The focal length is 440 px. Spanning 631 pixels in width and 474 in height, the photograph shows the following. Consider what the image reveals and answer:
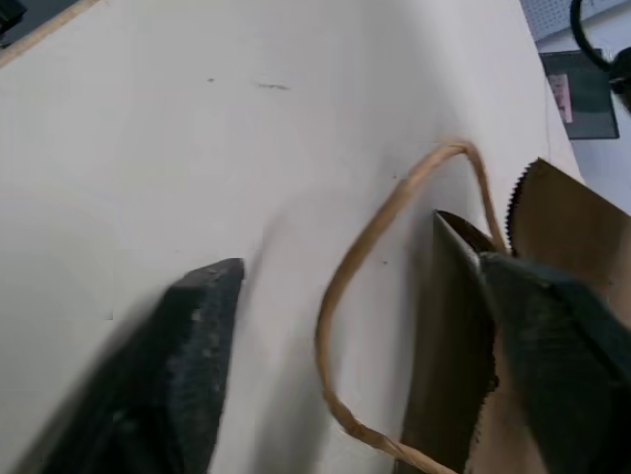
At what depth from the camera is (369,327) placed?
144mm

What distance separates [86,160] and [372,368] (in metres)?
0.102

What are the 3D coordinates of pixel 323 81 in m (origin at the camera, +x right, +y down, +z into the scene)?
(0.003, -0.055, 0.152)

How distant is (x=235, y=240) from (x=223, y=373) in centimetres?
3.4

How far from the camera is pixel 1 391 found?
0.069m

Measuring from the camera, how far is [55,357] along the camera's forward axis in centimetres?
7.5

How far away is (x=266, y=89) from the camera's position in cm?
12.8

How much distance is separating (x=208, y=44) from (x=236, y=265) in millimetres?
60

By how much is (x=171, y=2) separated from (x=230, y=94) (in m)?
0.026

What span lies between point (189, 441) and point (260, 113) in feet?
0.290

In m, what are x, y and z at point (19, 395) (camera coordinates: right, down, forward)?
(-0.048, 0.026, 0.070)

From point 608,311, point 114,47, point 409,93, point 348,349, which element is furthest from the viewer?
point 409,93

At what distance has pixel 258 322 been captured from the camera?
0.108 metres

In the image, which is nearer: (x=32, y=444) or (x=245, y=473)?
(x=32, y=444)

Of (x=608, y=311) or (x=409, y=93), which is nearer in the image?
(x=608, y=311)

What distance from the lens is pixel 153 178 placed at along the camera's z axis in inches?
3.72

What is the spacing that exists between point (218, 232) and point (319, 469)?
6.8 cm

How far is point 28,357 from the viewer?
2.83 inches

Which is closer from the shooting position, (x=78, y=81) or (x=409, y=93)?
(x=78, y=81)

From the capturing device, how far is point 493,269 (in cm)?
9.9

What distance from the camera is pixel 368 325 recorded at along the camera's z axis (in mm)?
144

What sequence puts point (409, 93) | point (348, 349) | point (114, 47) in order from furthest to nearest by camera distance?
point (409, 93), point (348, 349), point (114, 47)

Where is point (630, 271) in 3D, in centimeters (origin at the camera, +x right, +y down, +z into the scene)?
(12.4, 1.4, 16.8)
